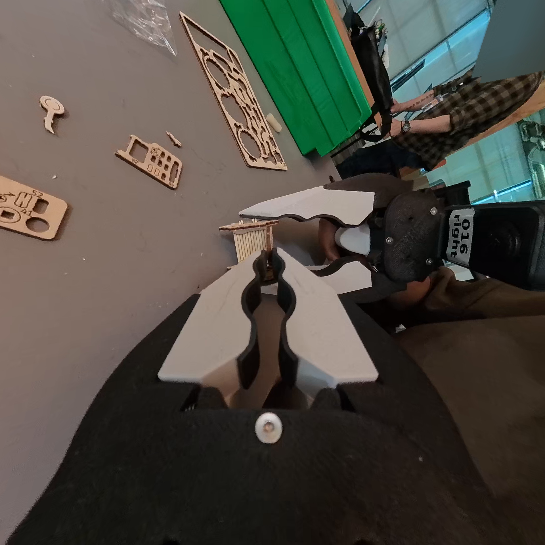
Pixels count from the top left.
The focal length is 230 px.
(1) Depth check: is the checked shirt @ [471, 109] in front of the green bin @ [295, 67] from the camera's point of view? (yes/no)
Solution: No.
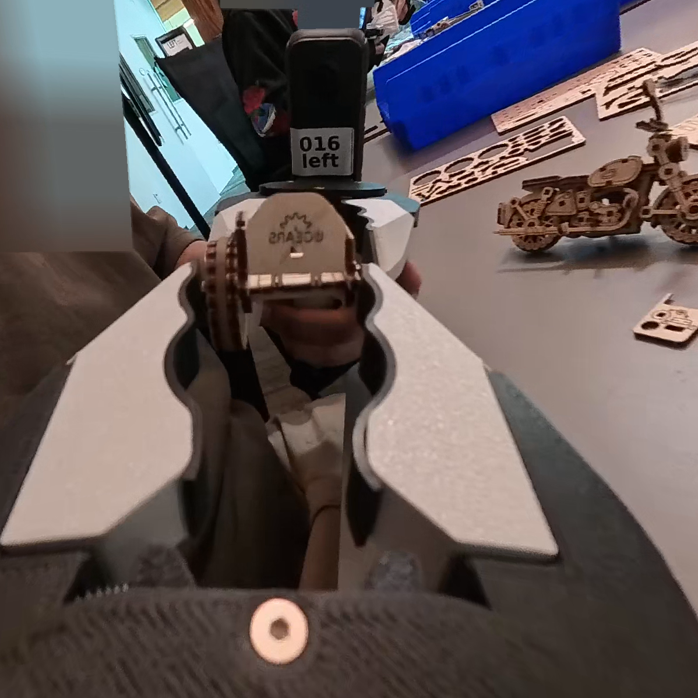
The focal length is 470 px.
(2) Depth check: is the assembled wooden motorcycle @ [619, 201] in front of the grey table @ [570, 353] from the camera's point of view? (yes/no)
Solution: No.
